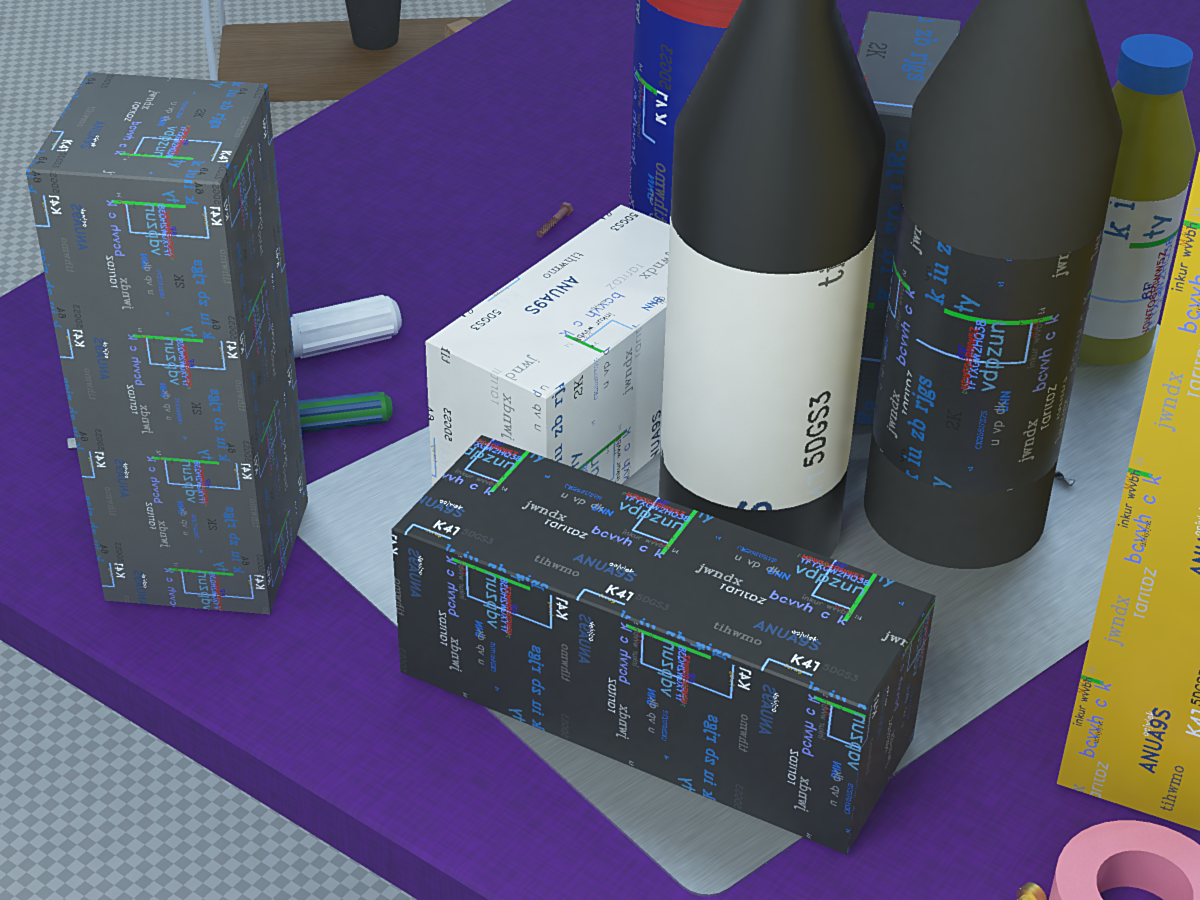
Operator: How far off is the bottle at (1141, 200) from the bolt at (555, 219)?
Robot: approx. 11.5 inches
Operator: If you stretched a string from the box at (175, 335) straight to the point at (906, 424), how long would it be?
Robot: approx. 11.2 inches
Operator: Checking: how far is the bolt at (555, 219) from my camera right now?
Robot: approx. 40.6 inches
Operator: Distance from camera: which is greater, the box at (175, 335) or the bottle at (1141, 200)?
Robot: the bottle
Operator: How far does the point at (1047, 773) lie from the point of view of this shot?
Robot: approx. 29.6 inches
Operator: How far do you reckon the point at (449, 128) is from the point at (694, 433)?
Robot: approx. 14.9 inches
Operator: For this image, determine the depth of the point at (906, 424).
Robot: approx. 31.8 inches
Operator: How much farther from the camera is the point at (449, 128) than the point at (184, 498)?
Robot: approx. 13.2 inches
